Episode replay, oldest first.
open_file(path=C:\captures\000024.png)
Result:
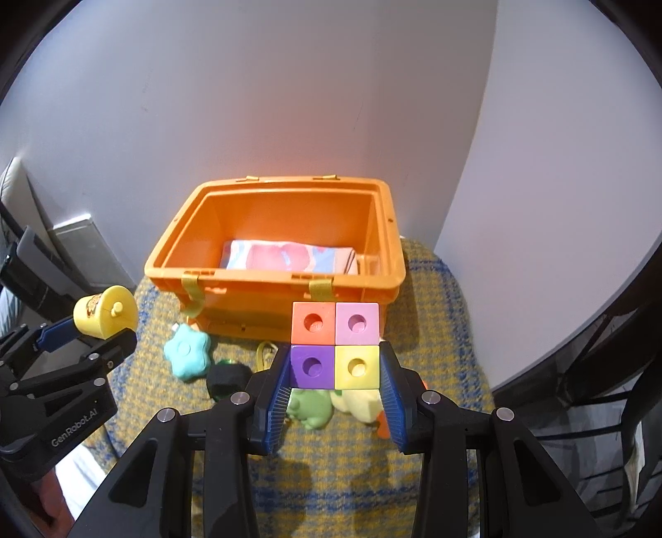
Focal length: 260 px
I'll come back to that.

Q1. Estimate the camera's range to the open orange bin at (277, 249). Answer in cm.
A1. 43.7 centimeters.

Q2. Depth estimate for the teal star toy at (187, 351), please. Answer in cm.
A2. 28.8 centimeters.

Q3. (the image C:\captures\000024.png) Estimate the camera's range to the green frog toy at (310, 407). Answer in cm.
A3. 26.3 centimeters.

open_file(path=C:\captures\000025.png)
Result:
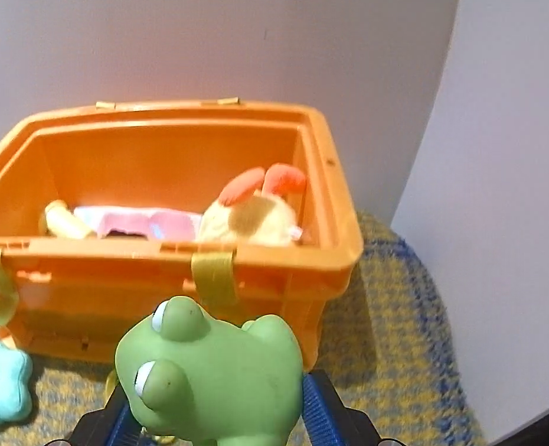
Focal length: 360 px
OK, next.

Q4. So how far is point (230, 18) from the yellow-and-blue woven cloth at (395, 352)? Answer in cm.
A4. 35.2 centimeters.

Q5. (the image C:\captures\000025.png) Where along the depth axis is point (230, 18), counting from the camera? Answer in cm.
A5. 31.6 centimeters.

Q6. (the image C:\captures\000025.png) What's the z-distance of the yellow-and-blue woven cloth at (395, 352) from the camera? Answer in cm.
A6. 29.7 centimeters.

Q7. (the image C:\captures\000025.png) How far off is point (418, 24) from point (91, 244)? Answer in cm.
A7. 37.2 centimeters.

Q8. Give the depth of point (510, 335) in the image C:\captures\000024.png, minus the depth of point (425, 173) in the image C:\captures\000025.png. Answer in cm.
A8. -13.5 centimeters.

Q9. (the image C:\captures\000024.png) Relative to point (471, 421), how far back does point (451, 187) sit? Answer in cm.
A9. 33.4 centimeters.

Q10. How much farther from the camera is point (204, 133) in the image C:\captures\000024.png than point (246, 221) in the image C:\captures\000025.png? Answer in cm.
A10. 12.9 centimeters.

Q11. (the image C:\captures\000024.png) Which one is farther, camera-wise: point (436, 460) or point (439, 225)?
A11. Point (439, 225).

